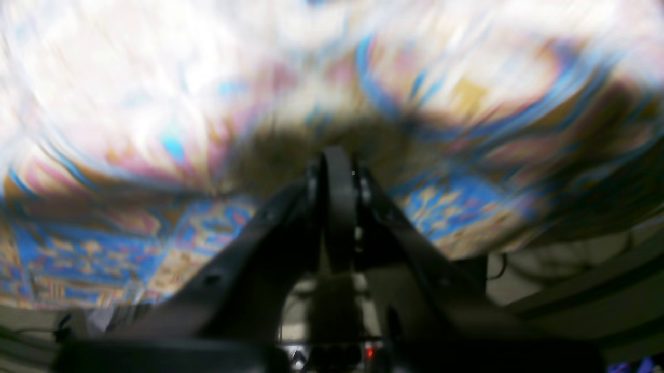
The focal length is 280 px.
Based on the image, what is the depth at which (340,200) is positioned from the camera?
0.09m

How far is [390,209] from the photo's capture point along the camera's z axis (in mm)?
85

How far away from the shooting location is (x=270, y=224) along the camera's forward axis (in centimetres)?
8.0

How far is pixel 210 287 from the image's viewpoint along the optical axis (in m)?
0.06

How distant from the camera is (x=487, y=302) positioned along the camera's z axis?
0.06 meters
